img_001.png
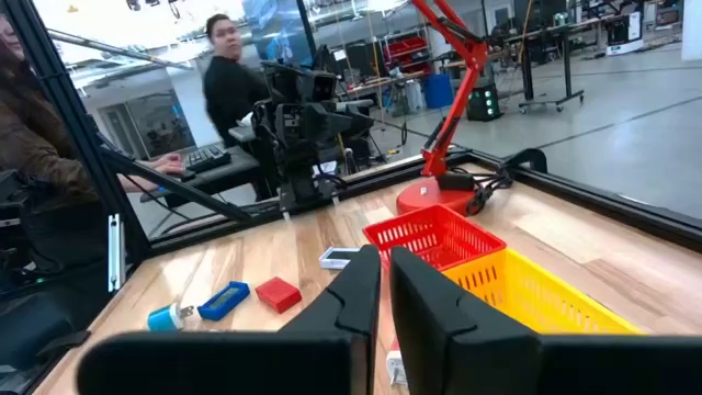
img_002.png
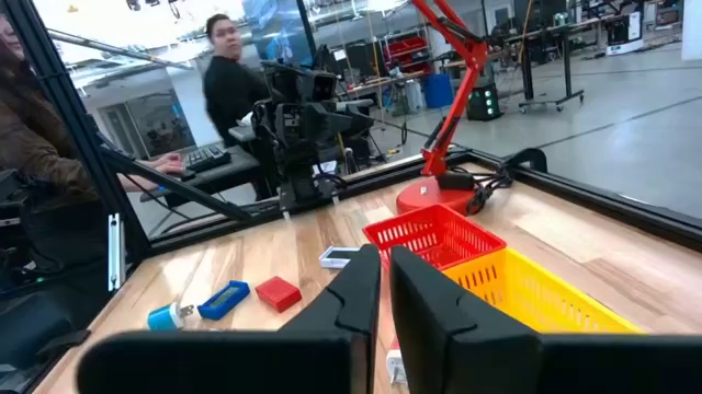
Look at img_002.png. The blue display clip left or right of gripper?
left

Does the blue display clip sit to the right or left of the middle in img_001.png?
left

